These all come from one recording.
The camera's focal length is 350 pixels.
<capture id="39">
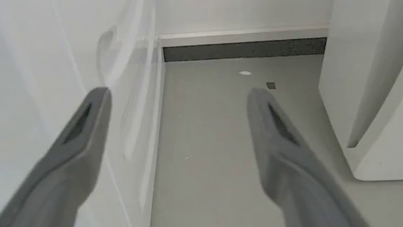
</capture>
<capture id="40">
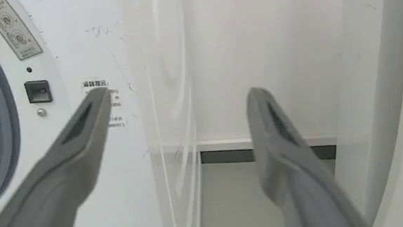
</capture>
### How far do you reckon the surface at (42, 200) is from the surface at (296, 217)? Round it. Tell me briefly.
0.05 meters or so.

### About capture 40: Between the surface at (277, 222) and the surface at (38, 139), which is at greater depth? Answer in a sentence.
I think the surface at (277, 222).

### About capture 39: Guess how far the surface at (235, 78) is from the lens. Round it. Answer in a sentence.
I'd say 0.74 meters.

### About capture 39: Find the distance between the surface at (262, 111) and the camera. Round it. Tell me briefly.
Roughly 0.10 meters.

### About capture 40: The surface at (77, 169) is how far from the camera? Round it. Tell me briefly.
0.08 meters from the camera.

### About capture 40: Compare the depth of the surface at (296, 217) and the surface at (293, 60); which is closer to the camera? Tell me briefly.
The surface at (296, 217), by the look of it.

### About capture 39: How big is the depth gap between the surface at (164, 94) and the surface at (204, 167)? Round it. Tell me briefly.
Looks like 0.13 meters.

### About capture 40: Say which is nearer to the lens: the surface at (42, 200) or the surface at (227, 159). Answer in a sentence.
That's the surface at (42, 200).

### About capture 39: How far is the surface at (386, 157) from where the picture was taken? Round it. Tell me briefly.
0.50 meters, roughly.

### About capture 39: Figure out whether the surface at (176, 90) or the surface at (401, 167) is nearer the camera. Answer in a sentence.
The surface at (401, 167) is closer to the camera.

